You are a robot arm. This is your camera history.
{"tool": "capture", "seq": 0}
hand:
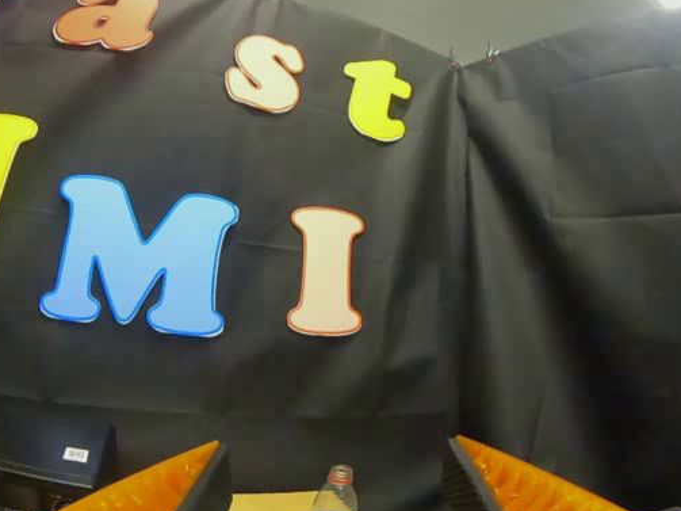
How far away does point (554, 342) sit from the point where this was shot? 879 mm.
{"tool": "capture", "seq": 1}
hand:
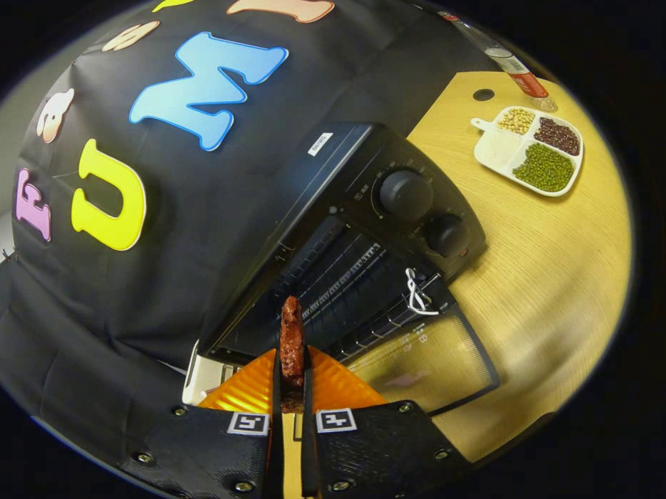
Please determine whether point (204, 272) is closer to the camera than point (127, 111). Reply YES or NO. NO.
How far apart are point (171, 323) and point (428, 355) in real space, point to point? 828 mm.
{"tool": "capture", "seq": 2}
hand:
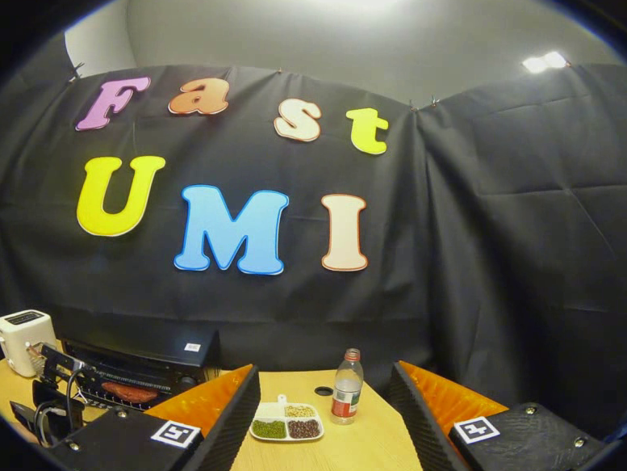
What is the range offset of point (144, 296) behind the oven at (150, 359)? 323 mm.
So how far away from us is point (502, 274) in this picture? 708 mm.
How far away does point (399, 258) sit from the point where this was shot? 908 mm.
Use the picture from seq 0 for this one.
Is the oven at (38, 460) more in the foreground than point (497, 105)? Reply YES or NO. YES.
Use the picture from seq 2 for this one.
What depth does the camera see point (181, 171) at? 747 mm.
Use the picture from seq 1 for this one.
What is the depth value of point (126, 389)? 545 mm.
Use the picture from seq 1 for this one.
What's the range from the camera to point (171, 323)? 638 mm.
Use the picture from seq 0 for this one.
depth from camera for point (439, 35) 1225 mm.
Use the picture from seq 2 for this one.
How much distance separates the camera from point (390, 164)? 967 mm.
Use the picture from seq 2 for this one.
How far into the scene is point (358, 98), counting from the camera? 993 mm.
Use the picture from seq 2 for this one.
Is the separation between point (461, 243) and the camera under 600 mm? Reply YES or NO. NO.
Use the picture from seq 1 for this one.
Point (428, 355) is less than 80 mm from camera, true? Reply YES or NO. NO.
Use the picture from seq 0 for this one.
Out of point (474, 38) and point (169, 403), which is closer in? Point (169, 403).
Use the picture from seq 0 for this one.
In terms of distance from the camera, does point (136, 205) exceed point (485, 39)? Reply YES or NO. NO.
